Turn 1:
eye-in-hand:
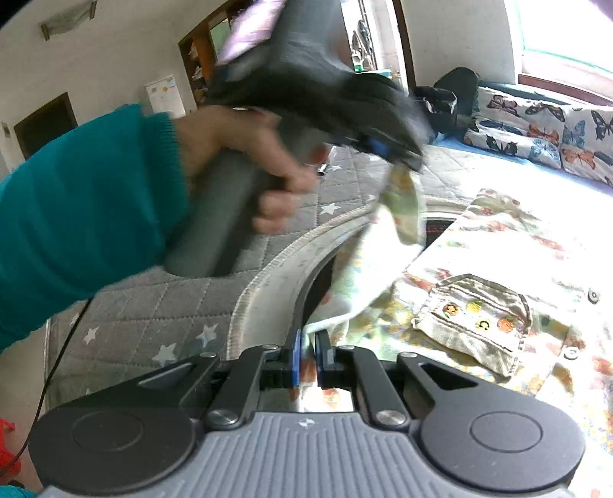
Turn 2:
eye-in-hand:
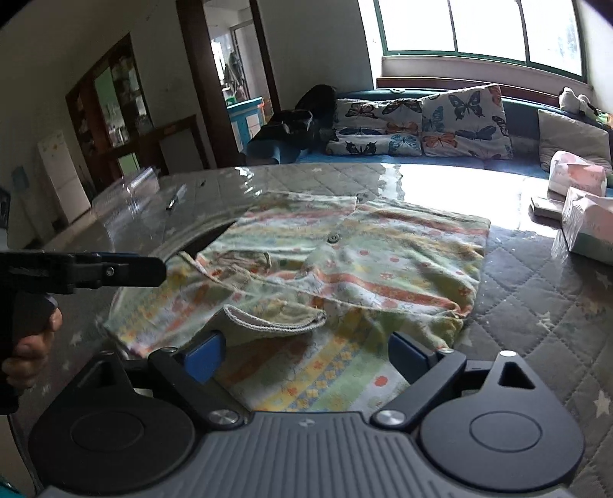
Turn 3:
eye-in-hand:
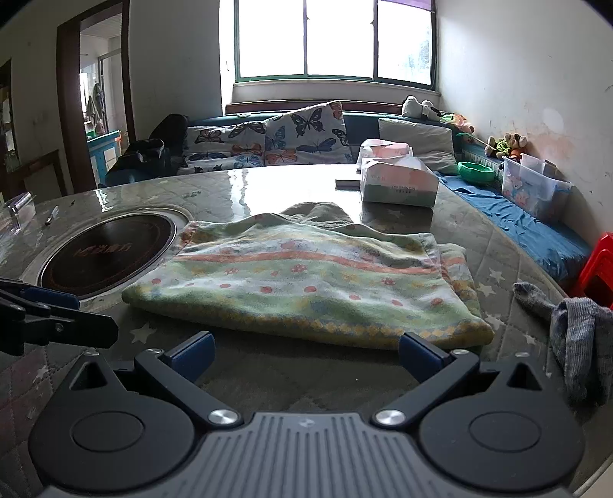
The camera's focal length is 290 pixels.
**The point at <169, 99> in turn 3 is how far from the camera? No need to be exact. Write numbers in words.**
one thousand seven hundred twenty-nine millimetres

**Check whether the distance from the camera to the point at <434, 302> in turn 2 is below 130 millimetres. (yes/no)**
no

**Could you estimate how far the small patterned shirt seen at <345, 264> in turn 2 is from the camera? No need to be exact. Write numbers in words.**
two hundred seventy-seven millimetres

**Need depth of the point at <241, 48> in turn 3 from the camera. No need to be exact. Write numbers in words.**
two thousand one hundred thirty-eight millimetres

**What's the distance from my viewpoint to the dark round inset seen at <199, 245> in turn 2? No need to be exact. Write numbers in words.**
three hundred seventy-nine millimetres

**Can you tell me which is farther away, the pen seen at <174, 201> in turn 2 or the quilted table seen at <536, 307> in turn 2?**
the pen

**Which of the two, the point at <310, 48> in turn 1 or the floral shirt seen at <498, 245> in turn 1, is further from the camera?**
the floral shirt seen at <498, 245> in turn 1

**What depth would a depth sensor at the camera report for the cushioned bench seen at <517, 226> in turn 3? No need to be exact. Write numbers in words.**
one thousand sixty-eight millimetres

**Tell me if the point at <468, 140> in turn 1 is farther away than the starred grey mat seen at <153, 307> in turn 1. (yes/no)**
yes

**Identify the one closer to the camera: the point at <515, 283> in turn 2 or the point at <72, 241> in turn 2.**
the point at <515, 283> in turn 2

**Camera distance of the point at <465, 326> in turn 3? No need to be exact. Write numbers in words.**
one hundred seventy-nine millimetres

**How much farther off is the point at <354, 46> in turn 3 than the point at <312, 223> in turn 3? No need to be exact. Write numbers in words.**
one thousand eight hundred fifty-six millimetres

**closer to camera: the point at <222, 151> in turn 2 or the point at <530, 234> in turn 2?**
the point at <530, 234> in turn 2

